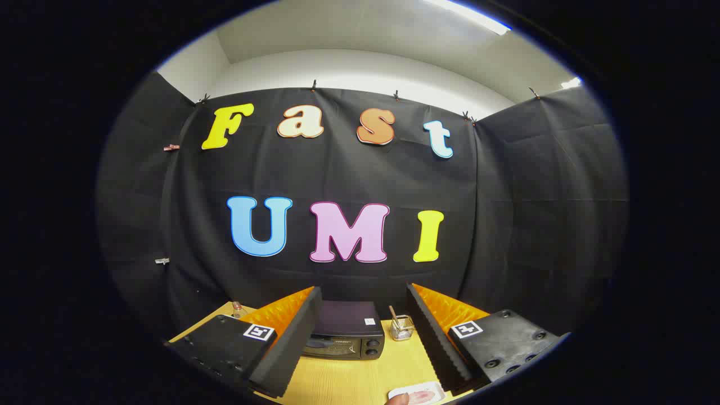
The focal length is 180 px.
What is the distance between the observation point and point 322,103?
2.939 ft

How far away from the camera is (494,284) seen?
0.77 m

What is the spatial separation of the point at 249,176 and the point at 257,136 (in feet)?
0.86

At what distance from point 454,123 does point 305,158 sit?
3.447ft

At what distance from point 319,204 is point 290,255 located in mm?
300

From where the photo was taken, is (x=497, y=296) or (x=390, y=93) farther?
(x=390, y=93)

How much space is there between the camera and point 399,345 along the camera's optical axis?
516 mm

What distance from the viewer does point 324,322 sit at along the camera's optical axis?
1.503 feet

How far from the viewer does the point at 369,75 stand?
1.05m

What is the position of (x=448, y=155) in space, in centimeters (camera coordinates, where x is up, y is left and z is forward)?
(38.5, -51.3, 101.0)

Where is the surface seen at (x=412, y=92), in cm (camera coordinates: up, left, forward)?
(101.3, -35.2, 108.5)

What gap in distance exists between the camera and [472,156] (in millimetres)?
1057

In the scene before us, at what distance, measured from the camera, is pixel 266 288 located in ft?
2.38

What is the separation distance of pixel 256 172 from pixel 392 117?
0.84 m

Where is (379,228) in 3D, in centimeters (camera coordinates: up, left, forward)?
(-9.8, -6.9, 86.2)

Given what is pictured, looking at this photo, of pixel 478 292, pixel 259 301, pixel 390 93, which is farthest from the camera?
pixel 390 93

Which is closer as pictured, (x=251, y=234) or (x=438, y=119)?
(x=251, y=234)

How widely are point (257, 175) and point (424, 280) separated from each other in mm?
1057

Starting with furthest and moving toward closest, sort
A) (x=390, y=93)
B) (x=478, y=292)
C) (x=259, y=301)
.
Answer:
(x=390, y=93) > (x=478, y=292) > (x=259, y=301)

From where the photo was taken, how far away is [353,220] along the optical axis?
2.774 feet

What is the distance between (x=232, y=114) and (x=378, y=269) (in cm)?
136.3

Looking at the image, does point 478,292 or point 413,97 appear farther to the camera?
point 413,97

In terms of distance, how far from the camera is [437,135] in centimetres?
101.6
